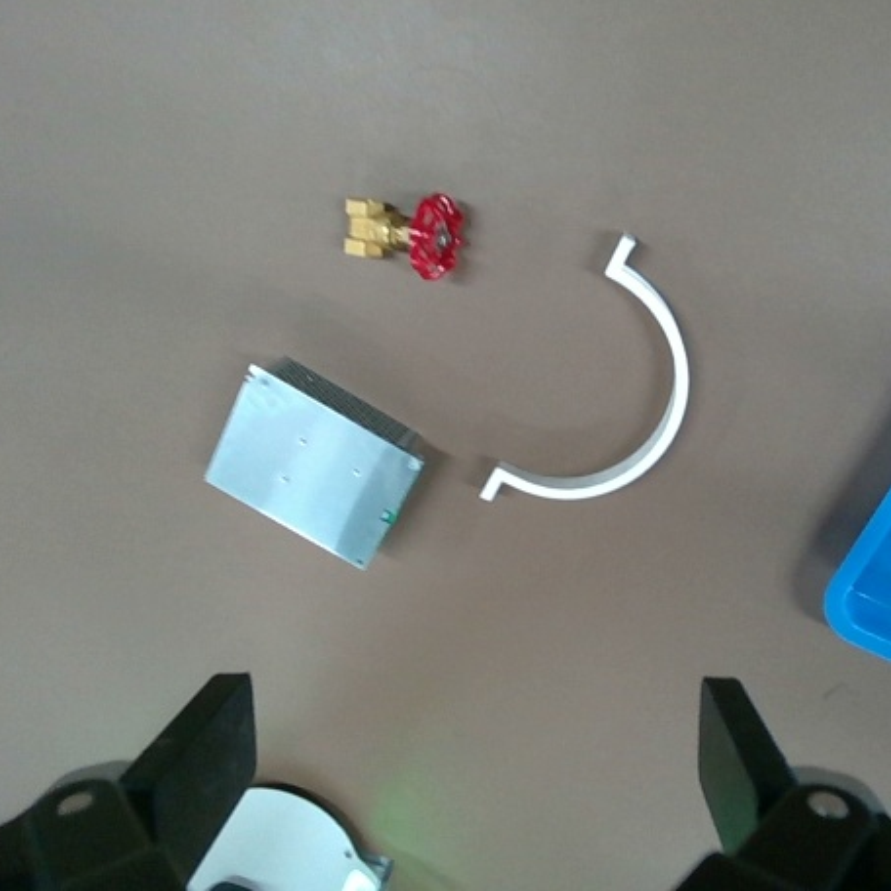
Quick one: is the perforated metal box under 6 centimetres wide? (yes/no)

No

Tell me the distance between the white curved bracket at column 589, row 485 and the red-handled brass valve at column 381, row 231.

21.2 centimetres

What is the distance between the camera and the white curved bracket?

51.2 centimetres

